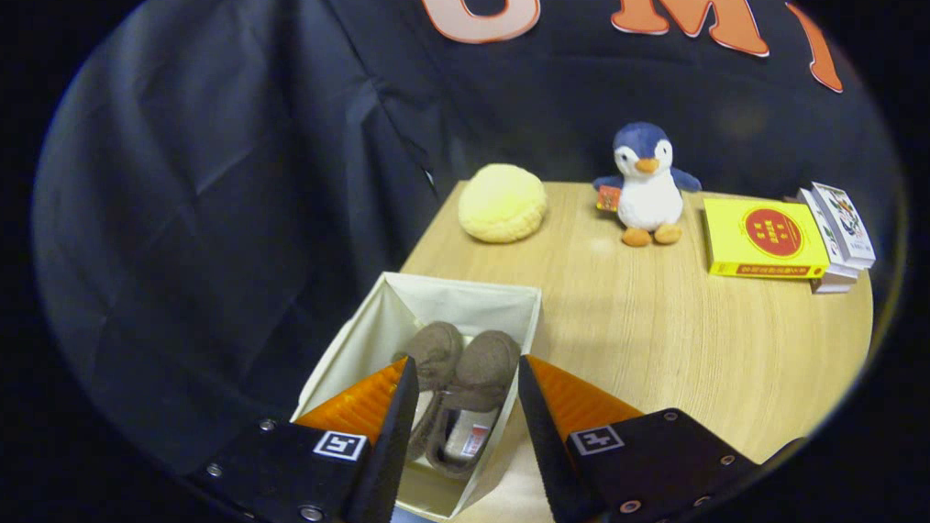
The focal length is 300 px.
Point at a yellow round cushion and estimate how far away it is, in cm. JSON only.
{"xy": [505, 199], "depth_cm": 50.7}
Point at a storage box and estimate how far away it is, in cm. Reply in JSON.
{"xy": [411, 300], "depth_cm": 37.3}
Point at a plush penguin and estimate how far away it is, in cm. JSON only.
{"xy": [652, 181], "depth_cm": 41.8}
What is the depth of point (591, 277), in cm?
46.3
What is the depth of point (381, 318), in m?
0.356
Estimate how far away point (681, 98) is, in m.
0.429
